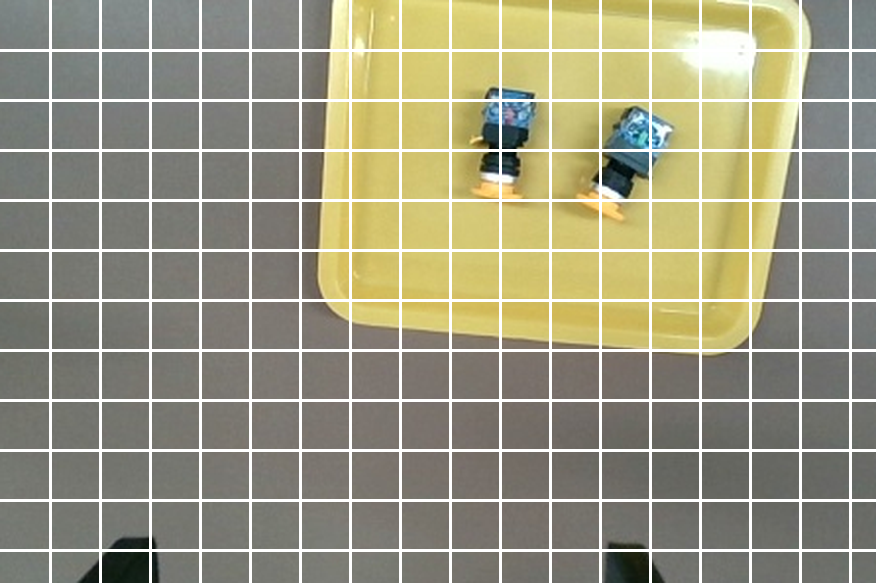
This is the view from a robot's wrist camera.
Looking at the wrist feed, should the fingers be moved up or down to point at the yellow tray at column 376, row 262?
The answer is up.
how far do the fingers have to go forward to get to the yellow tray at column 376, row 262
43.8 centimeters ahead.
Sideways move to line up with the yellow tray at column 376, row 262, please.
Maybe 3.4 centimeters left.
